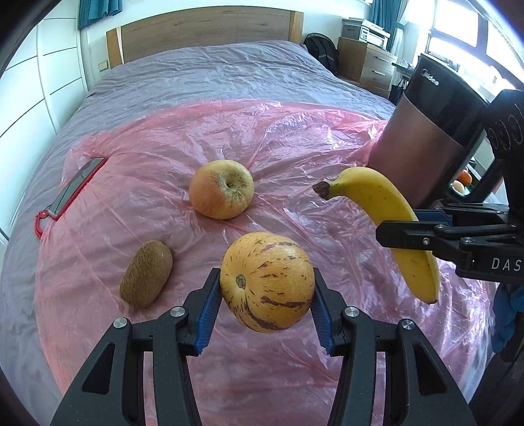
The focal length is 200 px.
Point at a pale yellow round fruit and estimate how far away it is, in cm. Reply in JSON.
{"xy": [221, 187], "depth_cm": 20.3}
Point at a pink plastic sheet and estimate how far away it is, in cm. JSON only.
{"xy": [250, 377], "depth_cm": 12.4}
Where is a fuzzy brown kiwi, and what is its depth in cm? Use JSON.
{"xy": [148, 271], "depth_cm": 16.2}
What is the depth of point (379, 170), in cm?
27.3
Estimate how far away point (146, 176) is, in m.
0.240
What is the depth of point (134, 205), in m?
0.214
